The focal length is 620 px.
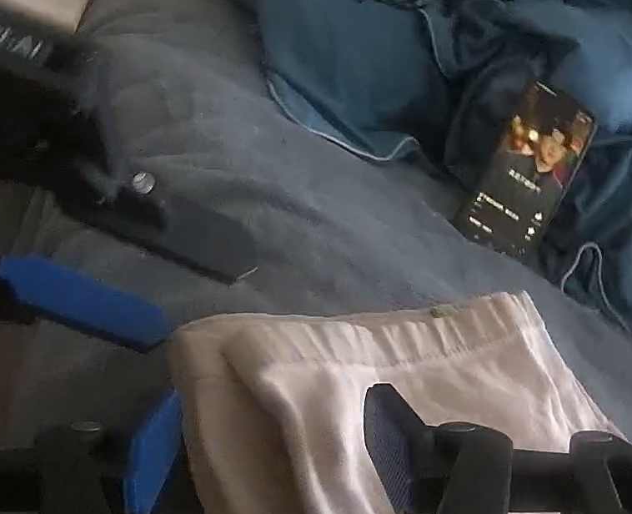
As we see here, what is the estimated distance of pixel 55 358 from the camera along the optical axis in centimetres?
19.7

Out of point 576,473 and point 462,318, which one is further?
point 462,318

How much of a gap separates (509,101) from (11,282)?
1.416ft

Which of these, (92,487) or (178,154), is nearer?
(92,487)

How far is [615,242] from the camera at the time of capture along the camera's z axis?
1.630 ft

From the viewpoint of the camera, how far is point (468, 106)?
0.527m

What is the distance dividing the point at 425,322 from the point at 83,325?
108 millimetres

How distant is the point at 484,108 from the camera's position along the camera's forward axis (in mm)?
505

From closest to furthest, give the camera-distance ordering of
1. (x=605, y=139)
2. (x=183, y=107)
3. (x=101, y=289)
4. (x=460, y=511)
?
(x=460, y=511) → (x=101, y=289) → (x=183, y=107) → (x=605, y=139)

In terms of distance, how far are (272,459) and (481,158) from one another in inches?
16.78

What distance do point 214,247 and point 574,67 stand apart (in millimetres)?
425

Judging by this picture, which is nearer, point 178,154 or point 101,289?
point 101,289

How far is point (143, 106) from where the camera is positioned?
1.143ft

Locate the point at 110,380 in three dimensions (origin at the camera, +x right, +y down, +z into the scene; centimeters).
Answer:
(-6.6, 4.0, 19.1)

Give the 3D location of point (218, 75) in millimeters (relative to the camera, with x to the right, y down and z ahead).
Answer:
(-70, -131, 433)

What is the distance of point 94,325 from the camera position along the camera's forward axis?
0.583 feet

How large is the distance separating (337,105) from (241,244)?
35.9 cm

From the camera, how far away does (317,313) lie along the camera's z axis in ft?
0.818

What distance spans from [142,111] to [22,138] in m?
0.236

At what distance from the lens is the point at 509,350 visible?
207 mm

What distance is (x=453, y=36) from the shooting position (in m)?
0.559

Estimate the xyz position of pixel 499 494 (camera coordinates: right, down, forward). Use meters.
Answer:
(0.024, 0.030, 0.073)

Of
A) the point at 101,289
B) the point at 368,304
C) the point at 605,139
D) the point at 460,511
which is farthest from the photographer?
the point at 605,139
